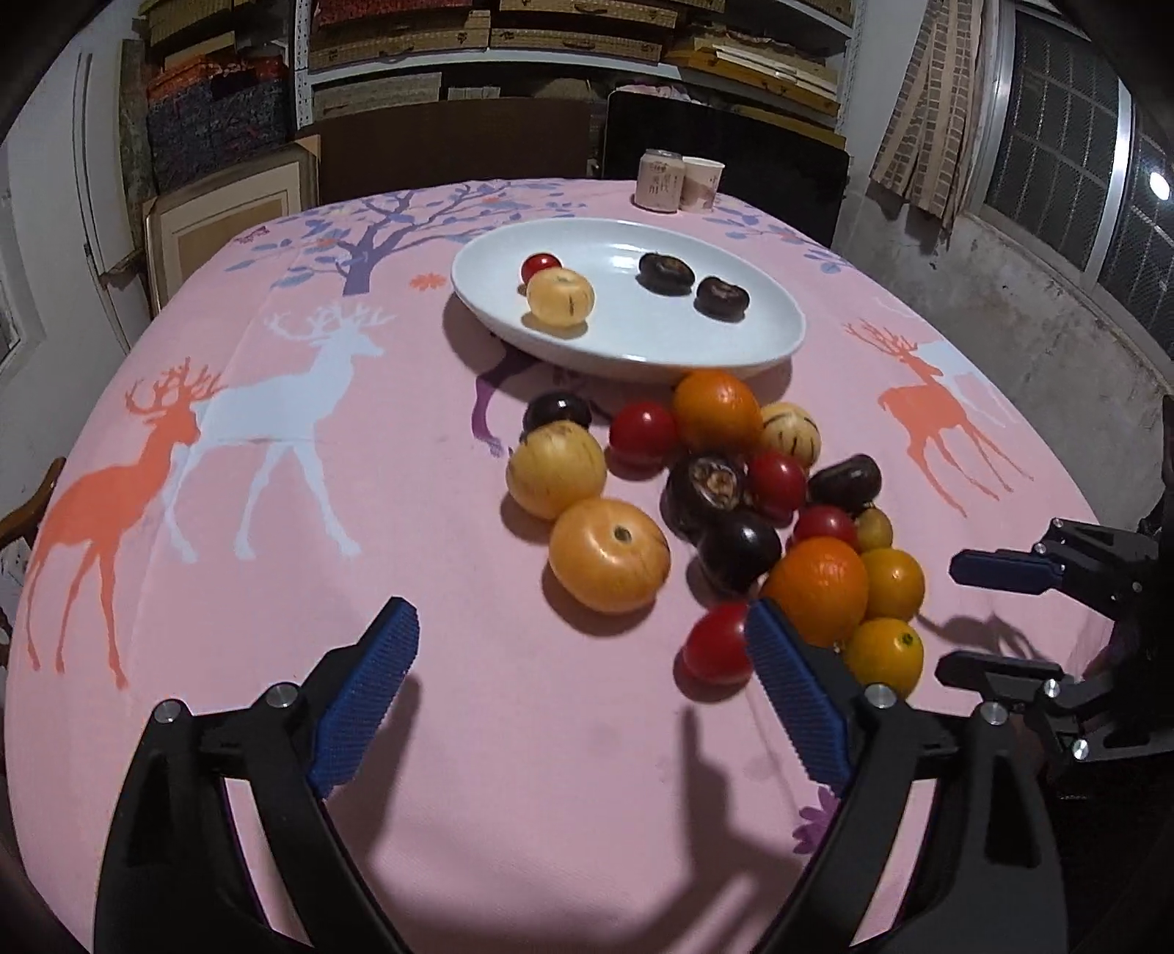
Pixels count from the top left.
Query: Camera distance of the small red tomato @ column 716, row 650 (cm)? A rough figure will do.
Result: 13 cm
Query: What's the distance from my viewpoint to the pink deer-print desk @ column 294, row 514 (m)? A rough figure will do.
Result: 0.17 m
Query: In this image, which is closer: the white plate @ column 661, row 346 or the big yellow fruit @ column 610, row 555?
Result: the big yellow fruit
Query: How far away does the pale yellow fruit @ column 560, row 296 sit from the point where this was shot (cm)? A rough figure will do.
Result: 26 cm
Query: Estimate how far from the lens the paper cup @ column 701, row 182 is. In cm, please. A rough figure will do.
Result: 53 cm
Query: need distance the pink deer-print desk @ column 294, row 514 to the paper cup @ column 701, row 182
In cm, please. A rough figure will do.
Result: 65 cm
